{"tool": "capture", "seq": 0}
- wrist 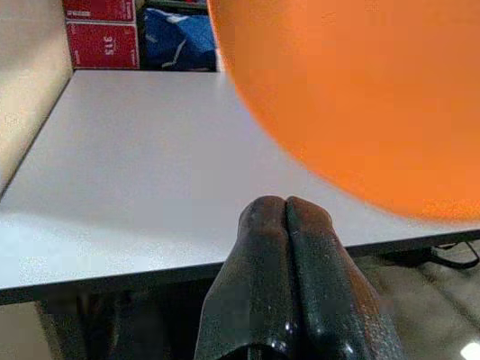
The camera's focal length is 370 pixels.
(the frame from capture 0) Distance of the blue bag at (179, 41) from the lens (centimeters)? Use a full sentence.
Measured from the camera, the blue bag at (179, 41) is 90.1 centimetres away.
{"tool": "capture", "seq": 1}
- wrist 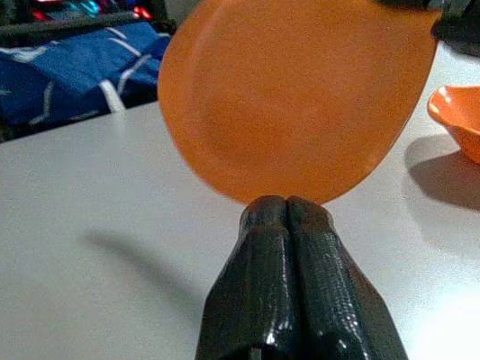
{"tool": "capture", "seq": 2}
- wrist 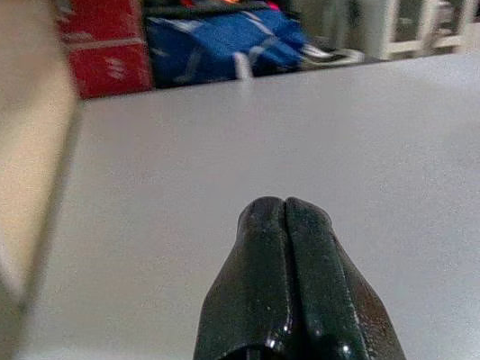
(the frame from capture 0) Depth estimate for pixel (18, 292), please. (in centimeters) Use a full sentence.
Pixel (18, 292) sits 28.3 centimetres from the camera.
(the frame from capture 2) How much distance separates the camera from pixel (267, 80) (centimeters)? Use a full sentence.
Pixel (267, 80) appears at a camera distance of 79.7 centimetres.
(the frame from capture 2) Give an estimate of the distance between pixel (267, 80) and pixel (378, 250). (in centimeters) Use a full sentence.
The distance separating pixel (267, 80) and pixel (378, 250) is roughly 57.7 centimetres.
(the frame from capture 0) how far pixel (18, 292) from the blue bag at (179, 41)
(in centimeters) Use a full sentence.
The distance from pixel (18, 292) to the blue bag at (179, 41) is 74.8 centimetres.
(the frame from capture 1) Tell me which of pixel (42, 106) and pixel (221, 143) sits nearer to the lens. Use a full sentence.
Comparing pixel (42, 106) with pixel (221, 143), the nearer to the camera is pixel (221, 143).
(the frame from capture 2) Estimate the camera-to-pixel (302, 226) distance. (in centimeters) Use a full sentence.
Along the camera's viewing axis, pixel (302, 226) is 7.8 centimetres out.
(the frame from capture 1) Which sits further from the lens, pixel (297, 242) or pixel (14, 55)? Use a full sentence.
Of the two, pixel (14, 55) and pixel (297, 242), the farther is pixel (14, 55).
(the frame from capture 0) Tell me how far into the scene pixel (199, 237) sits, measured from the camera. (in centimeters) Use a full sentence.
Seen from the camera, pixel (199, 237) lies at a depth of 34.8 centimetres.
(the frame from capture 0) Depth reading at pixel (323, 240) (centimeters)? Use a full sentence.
The distance between the lens and pixel (323, 240) is 7.2 centimetres.
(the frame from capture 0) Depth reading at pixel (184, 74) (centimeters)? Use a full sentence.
Along the camera's viewing axis, pixel (184, 74) is 87.3 centimetres out.
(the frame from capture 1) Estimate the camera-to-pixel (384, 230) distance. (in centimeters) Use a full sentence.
Looking through the camera, pixel (384, 230) is about 32.6 centimetres away.
